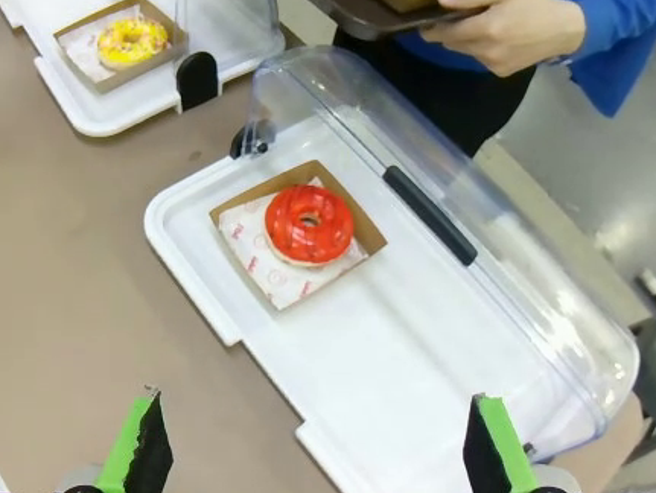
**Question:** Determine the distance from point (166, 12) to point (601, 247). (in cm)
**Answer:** Approx. 174.4cm

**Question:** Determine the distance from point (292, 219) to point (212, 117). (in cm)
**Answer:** Approx. 19.4cm

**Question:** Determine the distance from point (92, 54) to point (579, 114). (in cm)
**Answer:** Approx. 213.9cm

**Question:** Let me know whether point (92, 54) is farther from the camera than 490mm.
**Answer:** Yep

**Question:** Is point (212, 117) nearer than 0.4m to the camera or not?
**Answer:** Nope

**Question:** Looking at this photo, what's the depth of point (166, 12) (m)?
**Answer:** Approx. 0.729m

